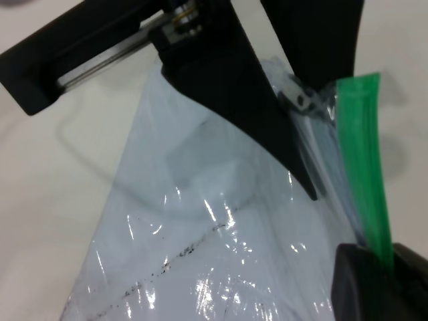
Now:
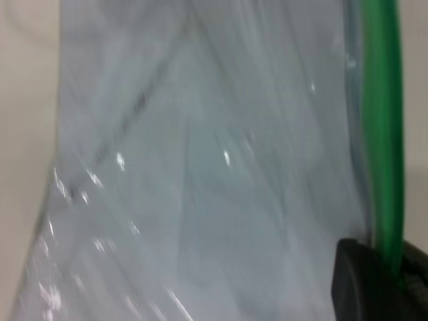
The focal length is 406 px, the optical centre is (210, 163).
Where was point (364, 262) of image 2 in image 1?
on the gripper
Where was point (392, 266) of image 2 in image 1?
on the gripper
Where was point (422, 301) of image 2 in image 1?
on the gripper
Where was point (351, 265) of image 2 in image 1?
on the gripper
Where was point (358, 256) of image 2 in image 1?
on the gripper
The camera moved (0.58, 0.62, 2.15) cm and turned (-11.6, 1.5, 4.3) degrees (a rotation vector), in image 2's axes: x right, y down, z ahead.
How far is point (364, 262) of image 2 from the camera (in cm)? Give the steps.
In image 1: it moves with the camera, so can't triangulate
Depth by eye ≈ 11.0 cm
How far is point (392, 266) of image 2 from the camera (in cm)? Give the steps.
In image 1: it moves with the camera, so can't triangulate
Depth by eye ≈ 12.1 cm
